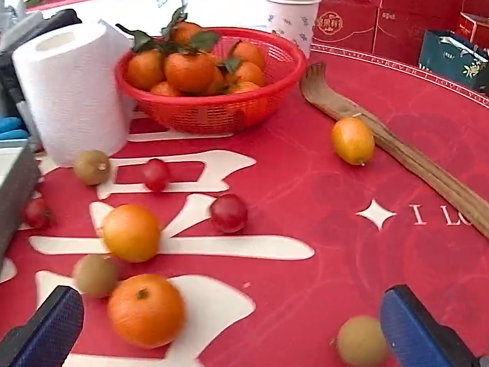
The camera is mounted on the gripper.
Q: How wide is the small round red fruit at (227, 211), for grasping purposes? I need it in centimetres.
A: 2.3 centimetres
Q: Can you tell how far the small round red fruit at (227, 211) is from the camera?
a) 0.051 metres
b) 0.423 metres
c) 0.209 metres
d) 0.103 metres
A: c
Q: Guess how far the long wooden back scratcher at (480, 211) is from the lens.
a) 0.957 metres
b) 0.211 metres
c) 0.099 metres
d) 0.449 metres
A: b
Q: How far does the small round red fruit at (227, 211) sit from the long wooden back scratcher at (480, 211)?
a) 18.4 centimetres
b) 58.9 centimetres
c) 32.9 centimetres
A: a
